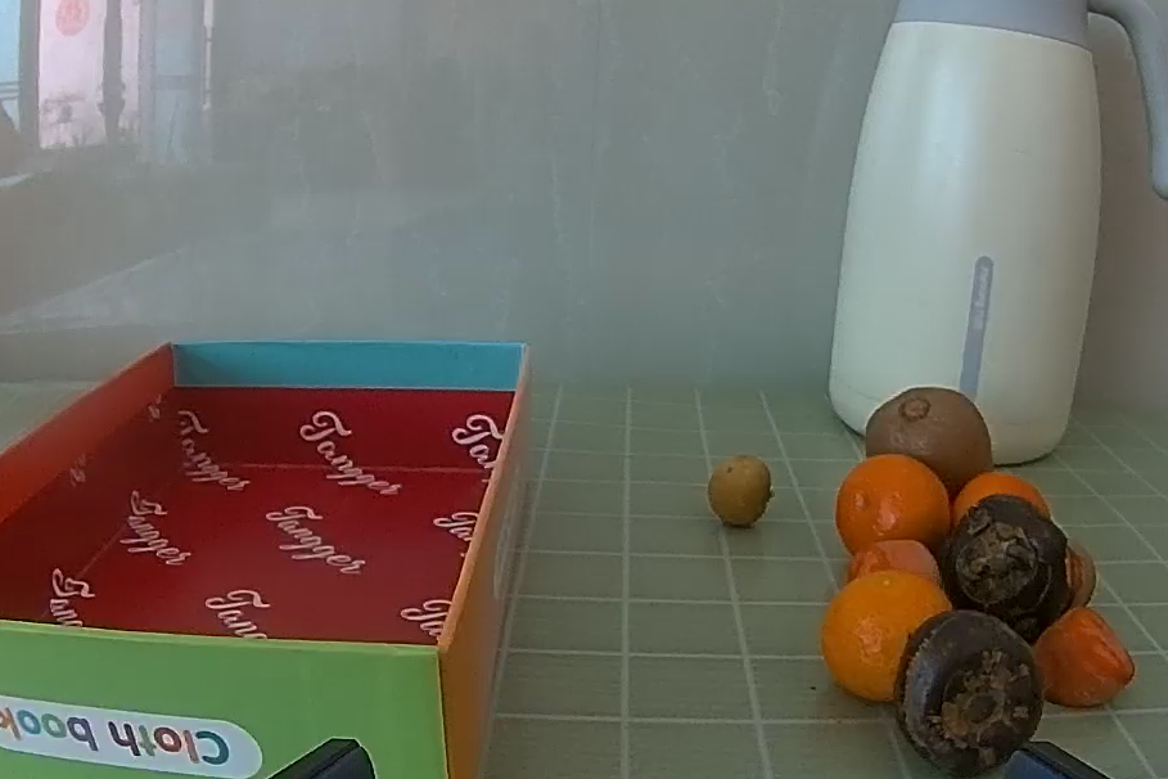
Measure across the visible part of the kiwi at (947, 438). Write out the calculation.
Real span ≈ 4.7 cm
Endpoints: (879, 408), (991, 458)
Span in pixels = √((991 − 879)² + (458 − 408)²) = 123 px
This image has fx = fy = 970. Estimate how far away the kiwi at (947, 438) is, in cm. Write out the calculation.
Depth = focal length × real span ÷ span in pixels = 970 × 4.7 ÷ 123 = 37.1 cm
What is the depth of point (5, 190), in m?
0.488
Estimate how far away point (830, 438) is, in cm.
47.3
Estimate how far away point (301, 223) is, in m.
0.514
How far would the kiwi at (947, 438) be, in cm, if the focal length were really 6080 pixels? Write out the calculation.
Depth = focal length × real span ÷ span in pixels = 6080 × 4.7 ÷ 123 = 232.3 cm
